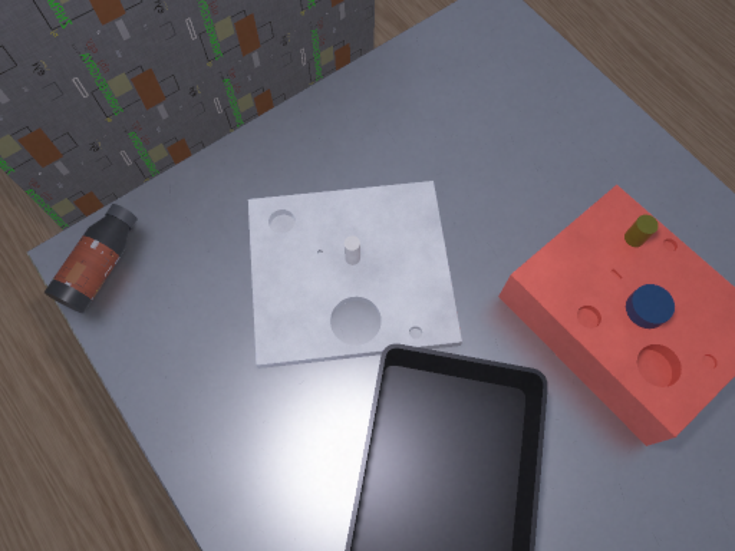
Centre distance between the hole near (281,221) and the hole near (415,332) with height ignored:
7.4 inches
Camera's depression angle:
68°
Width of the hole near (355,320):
2.0 inches
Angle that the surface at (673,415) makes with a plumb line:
90°
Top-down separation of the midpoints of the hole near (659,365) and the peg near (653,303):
2.1 inches
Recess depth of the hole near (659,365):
0.7 inches
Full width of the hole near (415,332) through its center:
0.5 inches
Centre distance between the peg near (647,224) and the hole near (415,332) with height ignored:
9.0 inches
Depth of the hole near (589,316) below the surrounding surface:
0.4 inches
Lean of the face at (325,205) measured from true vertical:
90°
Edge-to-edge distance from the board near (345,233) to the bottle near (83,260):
4.7 inches
